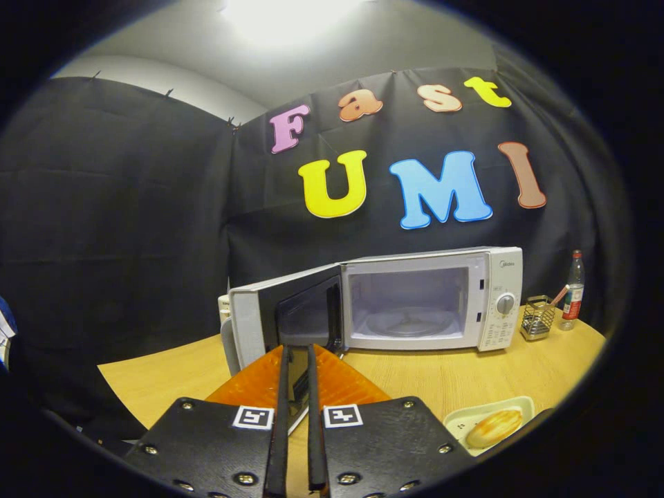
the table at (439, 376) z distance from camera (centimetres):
30
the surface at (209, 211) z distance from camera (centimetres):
94
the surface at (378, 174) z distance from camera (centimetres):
80
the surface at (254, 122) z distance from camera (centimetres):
111
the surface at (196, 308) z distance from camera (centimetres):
81
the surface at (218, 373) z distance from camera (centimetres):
37
